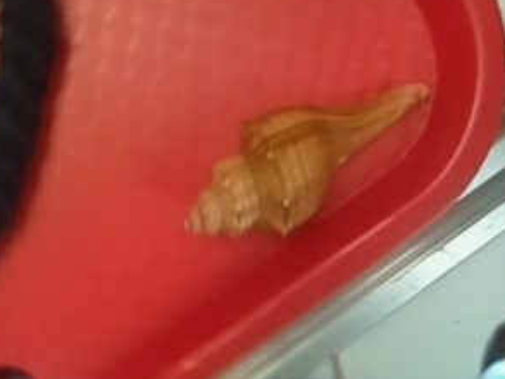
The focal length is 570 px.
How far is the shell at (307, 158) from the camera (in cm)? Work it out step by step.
Physical size ≈ 2.7 cm
Endpoints: (265, 116), (331, 181)
Size in pixels = √((331 − 265)² + (181 − 116)²) = 93 px
Distance from the camera = focal length × physical size ÷ size in pixels = 570 × 2.7 ÷ 93 = 16.5 cm
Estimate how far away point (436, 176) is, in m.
0.177
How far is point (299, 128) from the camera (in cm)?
16.1
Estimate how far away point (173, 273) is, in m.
0.184
